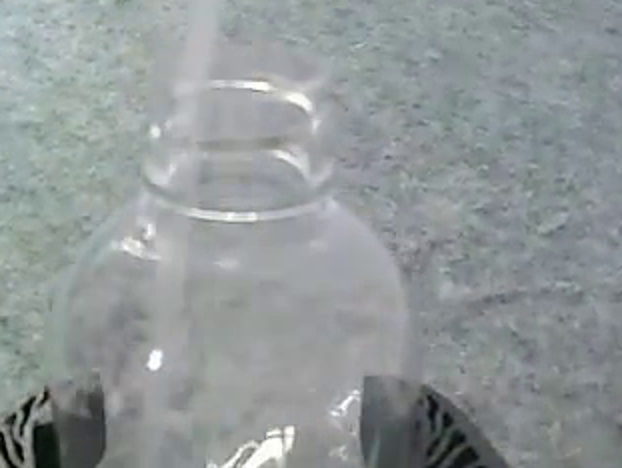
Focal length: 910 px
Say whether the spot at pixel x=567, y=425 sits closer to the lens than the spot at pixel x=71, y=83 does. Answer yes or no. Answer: Yes
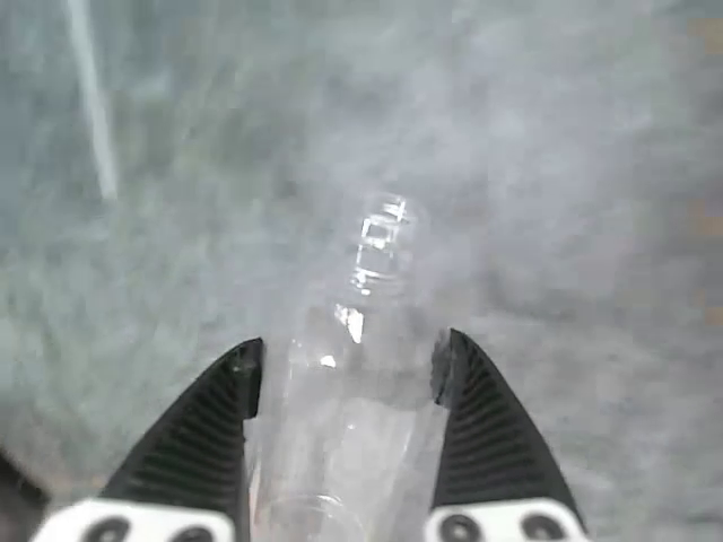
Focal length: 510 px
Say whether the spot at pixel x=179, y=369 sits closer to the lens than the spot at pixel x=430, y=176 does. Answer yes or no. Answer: No
